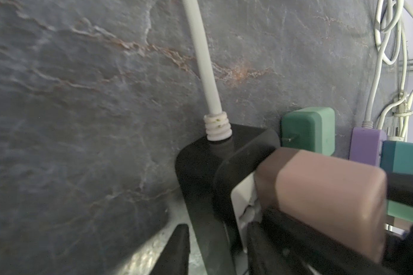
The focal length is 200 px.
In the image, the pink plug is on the right.
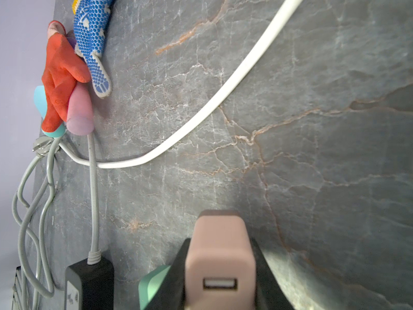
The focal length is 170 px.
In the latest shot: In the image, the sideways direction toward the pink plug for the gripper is left.
